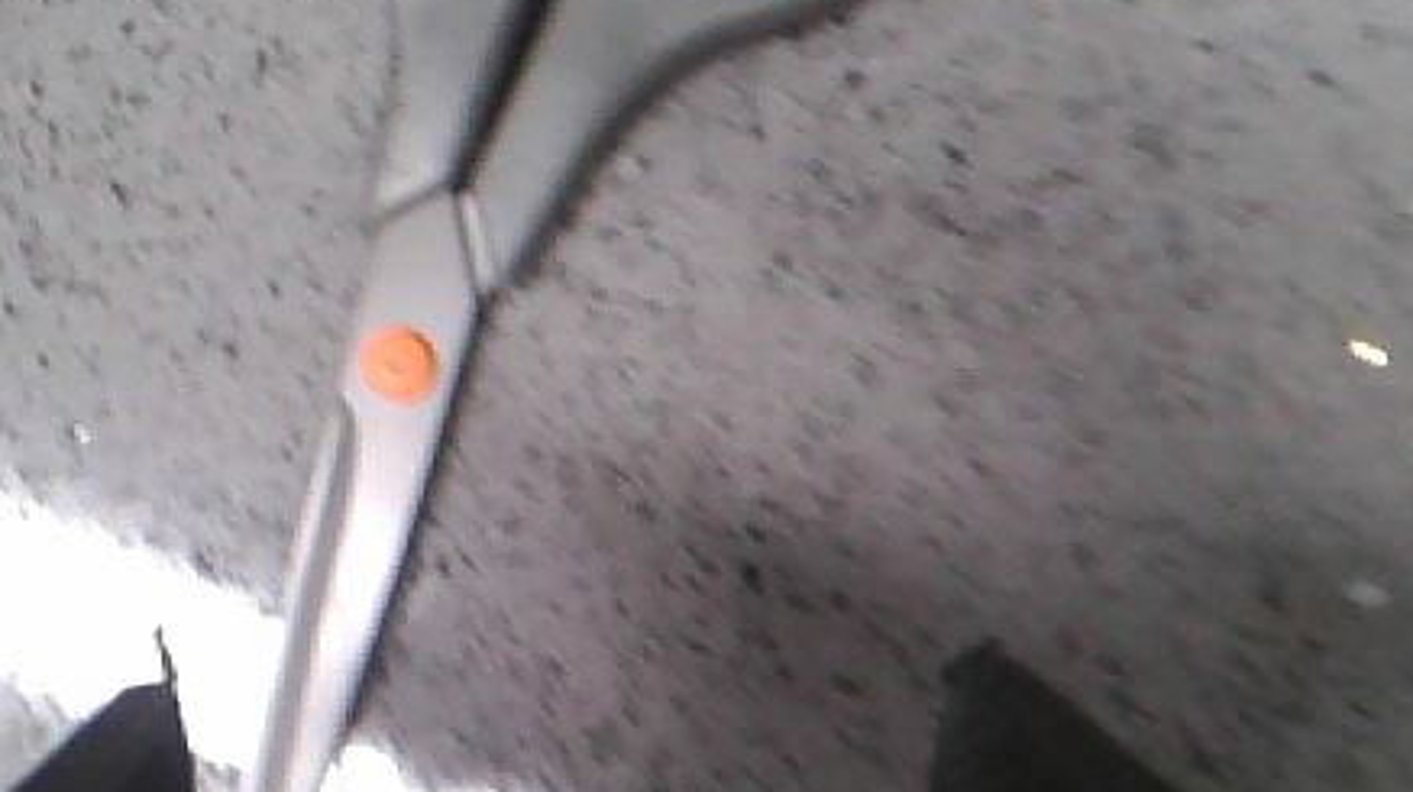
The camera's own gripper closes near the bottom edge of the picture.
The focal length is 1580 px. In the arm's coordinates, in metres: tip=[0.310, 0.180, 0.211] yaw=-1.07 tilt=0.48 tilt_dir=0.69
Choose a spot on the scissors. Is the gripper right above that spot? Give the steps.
Scissors: at (548, 17)
Spot straight below the gripper: (653, 667)
Gap right in the image ≈ -0.010 m
Gap up in the image ≈ 0.088 m
Image right, in the arm's axes = (cos(yaw), sin(yaw)) = (cos(-1.07), sin(-1.07)) = (0.480, -0.877)
Image up, in the arm's axes = (-sin(yaw), cos(yaw)) = (0.877, 0.480)
Move = gap right · image right + gap up · image up = -0.010 · (0.480, -0.877) + 0.088 · (0.877, 0.480) = (0.072, 0.051) m
Goal = tip + move = (0.310, 0.180) + (0.072, 0.051) = (0.382, 0.231) m
Length of the move = √(0.072² + 0.051²) = 0.088 m
Lined up (within 0.02 m)? 0.088 ≥ 0.02, so no
